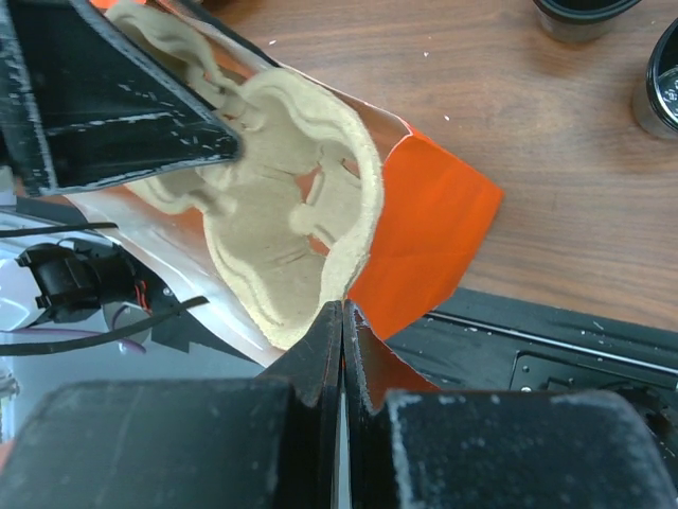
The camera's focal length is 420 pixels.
How much distance separates the camera from the black cup at pixel (570, 21)?
approximately 28.1 centimeters
How far to the left or right of where the gripper is pointing is the black cup at pixel (570, 21)?
15.3 centimeters right
